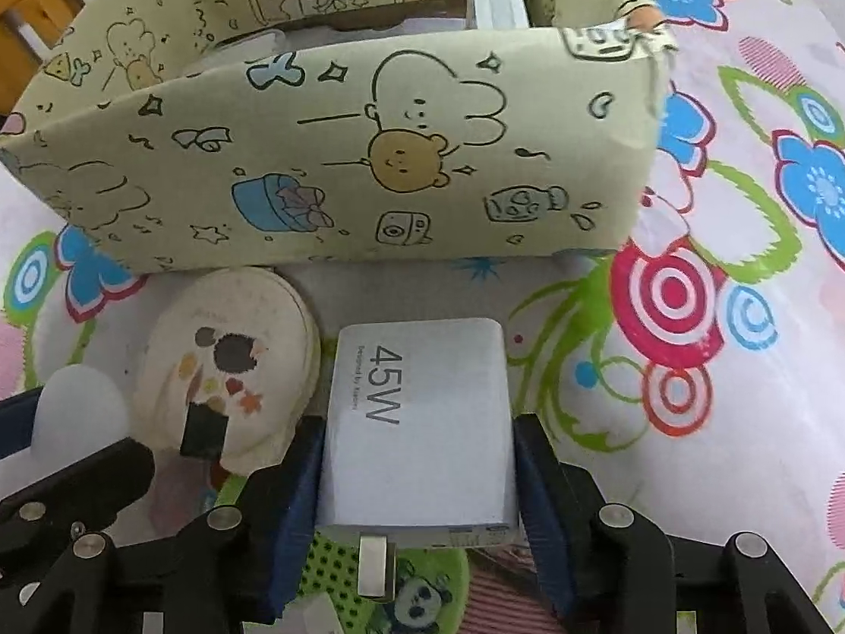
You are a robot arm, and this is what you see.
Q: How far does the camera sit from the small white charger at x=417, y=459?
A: 10.0 cm
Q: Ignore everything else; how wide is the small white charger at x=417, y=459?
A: 4.3 cm
